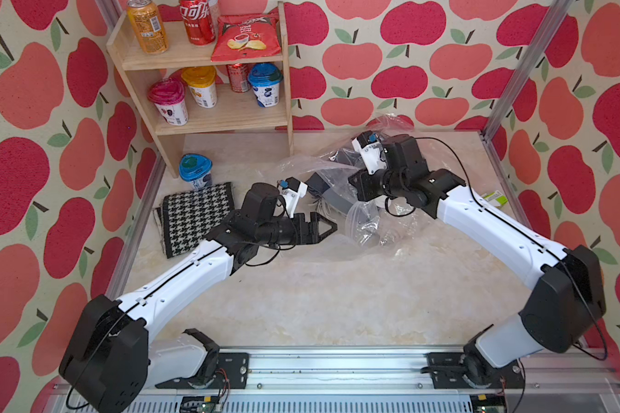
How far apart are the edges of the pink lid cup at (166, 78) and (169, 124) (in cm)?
12.4
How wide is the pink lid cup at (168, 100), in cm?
8.4
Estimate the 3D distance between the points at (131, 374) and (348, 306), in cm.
54.7
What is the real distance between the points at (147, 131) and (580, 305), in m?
0.989
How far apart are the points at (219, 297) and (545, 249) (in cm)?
72.7
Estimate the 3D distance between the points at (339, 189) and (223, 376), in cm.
50.6
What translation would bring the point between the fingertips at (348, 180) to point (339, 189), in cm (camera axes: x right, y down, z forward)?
-1.9, 2.6, 5.5
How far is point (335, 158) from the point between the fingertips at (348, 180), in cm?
11.6
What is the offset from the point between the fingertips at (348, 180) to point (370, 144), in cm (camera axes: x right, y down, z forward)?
3.5, -8.3, -10.3
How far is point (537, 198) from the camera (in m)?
0.998
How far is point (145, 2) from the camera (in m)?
0.731
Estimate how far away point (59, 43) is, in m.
0.737
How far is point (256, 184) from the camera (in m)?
0.669
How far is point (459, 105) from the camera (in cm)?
119.7
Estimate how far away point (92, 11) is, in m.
0.885
